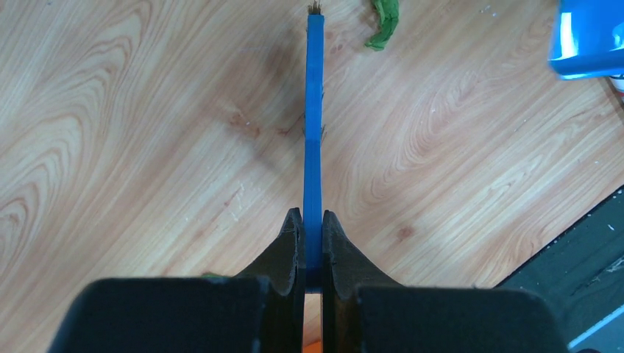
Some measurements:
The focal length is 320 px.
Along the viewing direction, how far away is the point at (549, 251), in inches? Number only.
12.0

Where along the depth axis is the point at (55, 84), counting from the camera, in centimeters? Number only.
22.5

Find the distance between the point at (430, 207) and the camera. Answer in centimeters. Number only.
28.0

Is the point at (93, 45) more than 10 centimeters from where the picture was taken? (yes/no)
Yes.

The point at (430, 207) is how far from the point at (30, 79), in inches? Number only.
12.7

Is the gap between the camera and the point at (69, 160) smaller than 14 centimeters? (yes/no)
No.

